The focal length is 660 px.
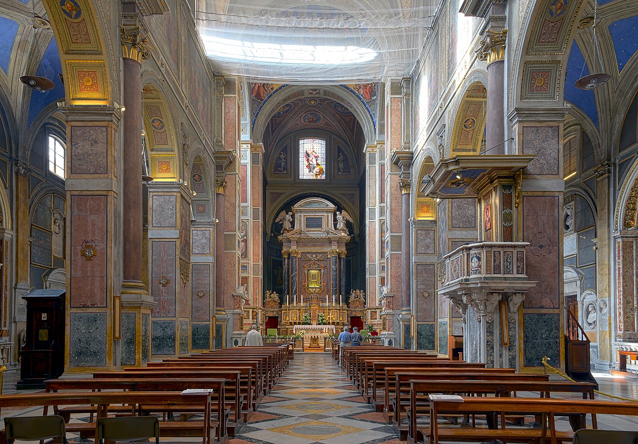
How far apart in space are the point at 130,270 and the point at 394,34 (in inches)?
504

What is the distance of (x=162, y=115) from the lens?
1661cm

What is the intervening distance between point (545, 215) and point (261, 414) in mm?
6492

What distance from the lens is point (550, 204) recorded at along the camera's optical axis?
12.1 m

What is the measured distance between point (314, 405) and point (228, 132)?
18080mm

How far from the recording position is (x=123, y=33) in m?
12.3

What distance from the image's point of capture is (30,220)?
19.9 meters

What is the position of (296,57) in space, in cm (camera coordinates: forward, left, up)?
(2222, 77, 554)

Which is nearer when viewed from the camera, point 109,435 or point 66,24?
point 109,435

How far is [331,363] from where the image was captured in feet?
69.1

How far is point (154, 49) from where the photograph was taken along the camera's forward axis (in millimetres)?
14750

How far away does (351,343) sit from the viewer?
22141 mm

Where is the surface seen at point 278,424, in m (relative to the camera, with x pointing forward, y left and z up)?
(8.01, 0.49, -2.46)

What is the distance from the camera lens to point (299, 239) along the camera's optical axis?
1672 inches

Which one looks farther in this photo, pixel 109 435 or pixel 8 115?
pixel 8 115

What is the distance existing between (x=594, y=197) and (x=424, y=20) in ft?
24.9

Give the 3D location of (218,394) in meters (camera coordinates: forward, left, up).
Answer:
(6.75, 1.03, -1.76)

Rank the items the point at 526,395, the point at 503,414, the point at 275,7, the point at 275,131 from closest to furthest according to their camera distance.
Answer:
the point at 503,414 < the point at 526,395 < the point at 275,7 < the point at 275,131

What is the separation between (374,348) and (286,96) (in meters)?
22.8

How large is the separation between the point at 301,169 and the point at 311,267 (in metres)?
7.39

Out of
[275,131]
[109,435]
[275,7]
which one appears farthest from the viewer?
[275,131]

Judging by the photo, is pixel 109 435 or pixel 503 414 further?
pixel 503 414

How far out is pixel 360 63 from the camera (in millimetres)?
22734
